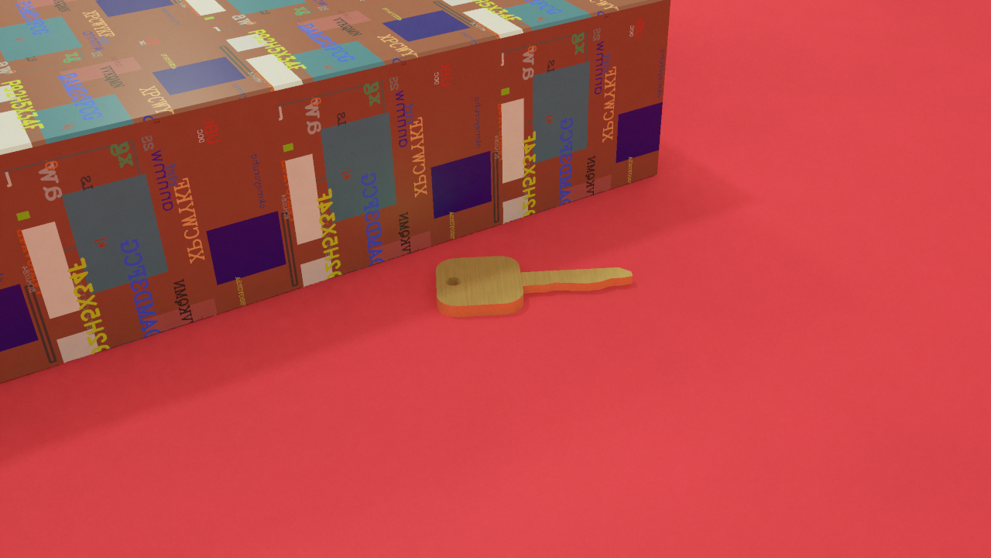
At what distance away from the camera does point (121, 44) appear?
0.27m

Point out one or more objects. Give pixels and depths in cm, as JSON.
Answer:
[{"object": "key", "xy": [509, 284], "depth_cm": 27.0}]

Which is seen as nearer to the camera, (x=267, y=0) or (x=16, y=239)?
(x=16, y=239)

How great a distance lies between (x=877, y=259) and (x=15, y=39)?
23.8cm

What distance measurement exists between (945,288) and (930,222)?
0.113 ft

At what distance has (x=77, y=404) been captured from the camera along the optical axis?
0.784ft

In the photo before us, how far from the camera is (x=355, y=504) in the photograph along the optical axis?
21.2 centimetres

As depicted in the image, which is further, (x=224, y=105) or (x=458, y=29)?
(x=458, y=29)

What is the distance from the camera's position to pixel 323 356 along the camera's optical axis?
25.2 centimetres

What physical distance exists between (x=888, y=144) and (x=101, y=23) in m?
0.24

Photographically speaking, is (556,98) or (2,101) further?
(556,98)

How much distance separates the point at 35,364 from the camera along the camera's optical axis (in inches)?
9.71

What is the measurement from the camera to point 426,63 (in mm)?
262

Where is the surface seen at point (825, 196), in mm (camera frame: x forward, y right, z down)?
(312, 99, -25)

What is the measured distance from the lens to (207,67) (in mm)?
255

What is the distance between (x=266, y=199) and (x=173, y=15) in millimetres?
68

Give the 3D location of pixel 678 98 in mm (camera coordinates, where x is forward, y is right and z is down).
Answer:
(372, 66, -65)

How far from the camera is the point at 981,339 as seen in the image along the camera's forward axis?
25.3cm
